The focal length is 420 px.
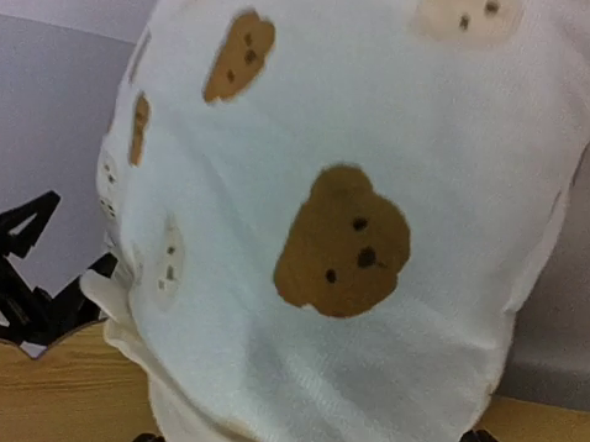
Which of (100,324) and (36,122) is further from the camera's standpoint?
(36,122)

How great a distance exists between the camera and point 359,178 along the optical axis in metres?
0.129

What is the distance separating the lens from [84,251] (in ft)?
1.807

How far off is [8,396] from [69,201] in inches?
15.12

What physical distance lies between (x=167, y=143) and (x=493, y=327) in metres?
0.158

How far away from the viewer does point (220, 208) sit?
6.34 inches

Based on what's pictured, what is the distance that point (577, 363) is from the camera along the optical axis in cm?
17.7

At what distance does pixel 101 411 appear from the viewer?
24.6 cm

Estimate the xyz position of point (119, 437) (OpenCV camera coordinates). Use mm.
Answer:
(-124, 148, 251)

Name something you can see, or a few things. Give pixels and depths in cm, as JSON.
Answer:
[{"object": "headboard", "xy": [17, 416], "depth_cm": 20.8}]

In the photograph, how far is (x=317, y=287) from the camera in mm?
133

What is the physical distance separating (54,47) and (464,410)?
648 mm

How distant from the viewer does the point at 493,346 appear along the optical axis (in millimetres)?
105

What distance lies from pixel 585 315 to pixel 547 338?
0.082 feet

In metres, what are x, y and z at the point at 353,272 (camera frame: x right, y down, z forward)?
(0.018, 0.015, 0.127)

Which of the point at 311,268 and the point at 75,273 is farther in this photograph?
the point at 75,273

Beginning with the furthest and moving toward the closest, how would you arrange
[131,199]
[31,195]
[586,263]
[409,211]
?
[31,195], [131,199], [586,263], [409,211]

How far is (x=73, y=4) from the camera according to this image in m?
0.460
